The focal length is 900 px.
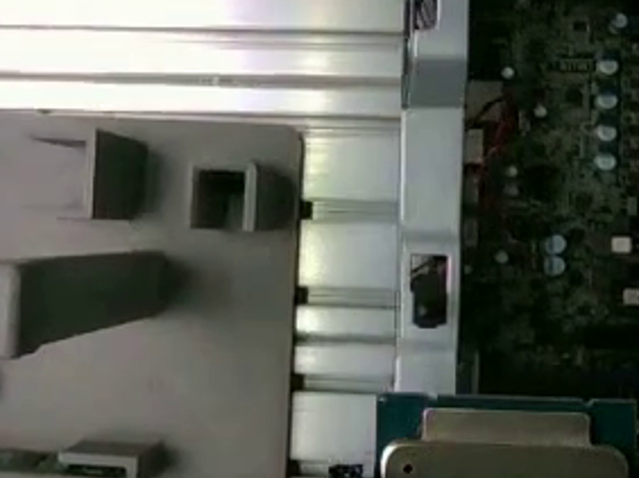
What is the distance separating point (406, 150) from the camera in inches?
9.53

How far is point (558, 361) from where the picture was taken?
38.1 cm

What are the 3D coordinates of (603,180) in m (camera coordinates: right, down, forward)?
(0.122, -0.025, 0.375)

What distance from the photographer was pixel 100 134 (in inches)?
15.60

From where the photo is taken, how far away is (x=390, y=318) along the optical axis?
41.3 centimetres

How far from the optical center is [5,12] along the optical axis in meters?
0.45

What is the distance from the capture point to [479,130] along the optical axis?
14.05 inches

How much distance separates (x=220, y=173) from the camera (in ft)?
1.28

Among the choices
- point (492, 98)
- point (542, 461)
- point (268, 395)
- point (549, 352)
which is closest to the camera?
point (542, 461)

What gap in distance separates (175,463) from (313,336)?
86 mm

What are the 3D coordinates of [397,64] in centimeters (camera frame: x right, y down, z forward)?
(3.6, -8.0, 41.0)

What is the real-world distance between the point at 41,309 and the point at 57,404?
0.14 meters

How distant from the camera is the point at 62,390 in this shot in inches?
17.27

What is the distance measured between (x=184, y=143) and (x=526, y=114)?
15.8cm

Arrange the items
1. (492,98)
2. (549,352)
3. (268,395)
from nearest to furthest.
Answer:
1. (492,98)
2. (549,352)
3. (268,395)

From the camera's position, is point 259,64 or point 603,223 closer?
point 603,223

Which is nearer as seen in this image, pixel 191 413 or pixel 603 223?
pixel 603 223

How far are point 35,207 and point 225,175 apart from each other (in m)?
0.10

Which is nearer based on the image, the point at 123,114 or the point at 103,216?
the point at 103,216

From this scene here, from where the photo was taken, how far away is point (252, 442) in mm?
421

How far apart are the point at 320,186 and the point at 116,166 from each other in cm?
9.0

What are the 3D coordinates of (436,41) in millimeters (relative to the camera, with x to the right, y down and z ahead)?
(34, -57, 255)

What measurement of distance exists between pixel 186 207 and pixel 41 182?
91 mm
